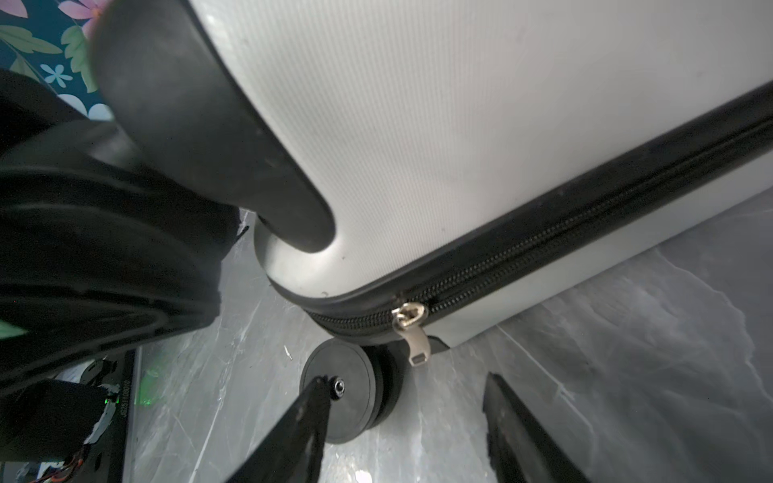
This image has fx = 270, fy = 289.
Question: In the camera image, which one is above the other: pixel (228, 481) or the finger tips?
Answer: The finger tips appear above pixel (228, 481) in the camera image.

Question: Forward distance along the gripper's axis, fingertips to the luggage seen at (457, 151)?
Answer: The luggage seen at (457, 151): 1.9 cm.

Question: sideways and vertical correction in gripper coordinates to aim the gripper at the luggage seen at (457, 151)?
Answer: To center the luggage seen at (457, 151) on the tool axis, the gripper moves 1.7 cm to the right and 7.2 cm up.

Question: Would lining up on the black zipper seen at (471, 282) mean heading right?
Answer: yes

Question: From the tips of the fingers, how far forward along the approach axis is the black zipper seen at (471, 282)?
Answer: The black zipper seen at (471, 282) is 3.1 cm ahead.

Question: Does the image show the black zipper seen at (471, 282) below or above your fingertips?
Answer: In the image, the black zipper seen at (471, 282) is above the fingertips.

